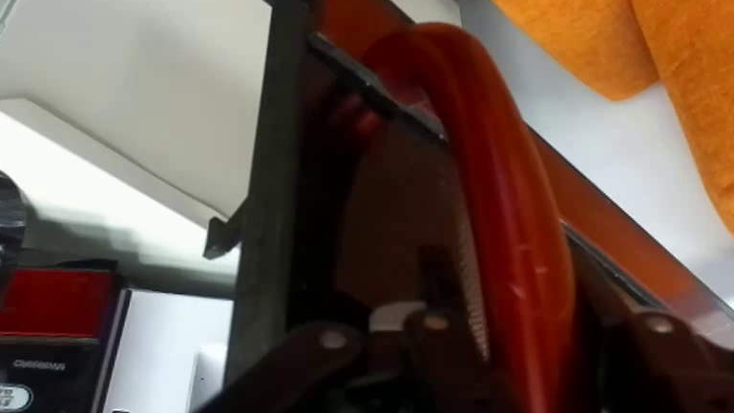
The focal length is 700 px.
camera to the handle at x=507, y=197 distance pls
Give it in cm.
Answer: 14.9 centimeters
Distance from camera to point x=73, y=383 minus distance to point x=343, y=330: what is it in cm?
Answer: 20.8 centimeters
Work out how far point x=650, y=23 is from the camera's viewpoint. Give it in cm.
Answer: 75.5 centimeters
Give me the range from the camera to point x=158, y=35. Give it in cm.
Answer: 43.7 centimeters
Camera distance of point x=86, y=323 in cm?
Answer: 35.0 centimeters
